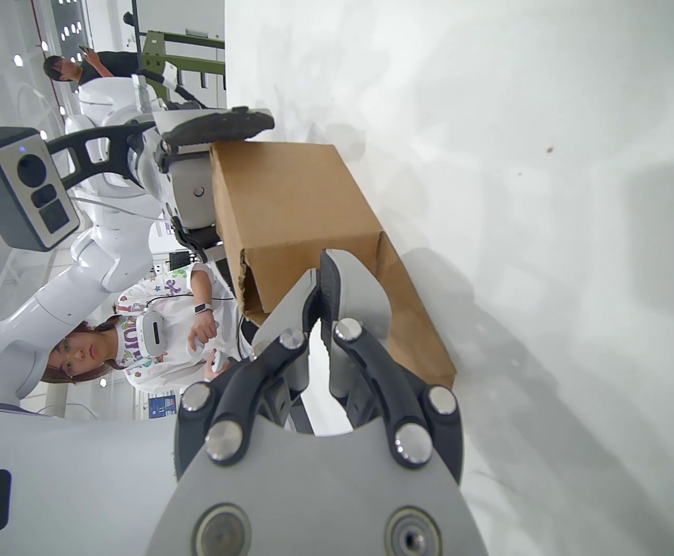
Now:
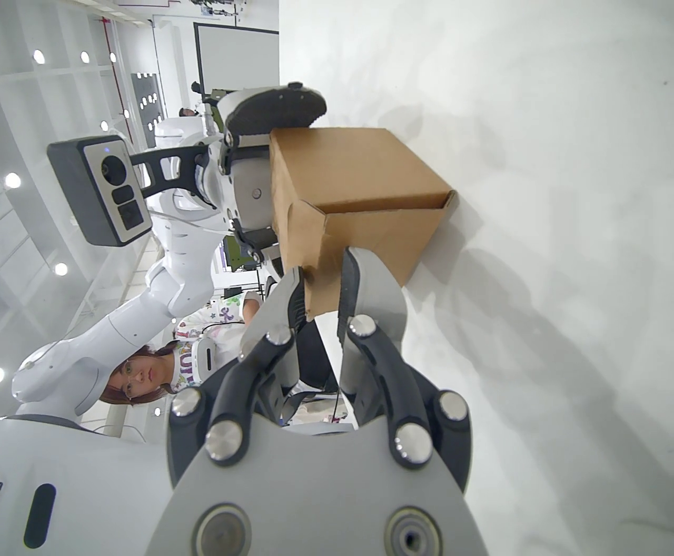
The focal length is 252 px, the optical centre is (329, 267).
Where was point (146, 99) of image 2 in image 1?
[68, 28]
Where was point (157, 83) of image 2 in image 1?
[82, 10]
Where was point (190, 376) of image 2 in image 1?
[137, 350]
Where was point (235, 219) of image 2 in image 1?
[175, 217]
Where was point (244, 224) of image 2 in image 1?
[185, 223]
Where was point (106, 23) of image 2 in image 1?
out of view
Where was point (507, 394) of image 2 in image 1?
hidden
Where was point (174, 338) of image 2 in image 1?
[114, 312]
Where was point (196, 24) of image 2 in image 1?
out of view
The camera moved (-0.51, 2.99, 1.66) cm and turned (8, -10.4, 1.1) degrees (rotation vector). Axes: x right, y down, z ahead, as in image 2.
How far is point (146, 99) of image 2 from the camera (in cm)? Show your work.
Same point in image 1: (68, 28)
Lens distortion: too large to triangulate
Estimated depth ≈ 563.7 cm
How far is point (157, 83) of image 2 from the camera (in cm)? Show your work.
Same point in image 1: (82, 10)
Lens distortion: too large to triangulate
Estimated depth ≈ 555.2 cm
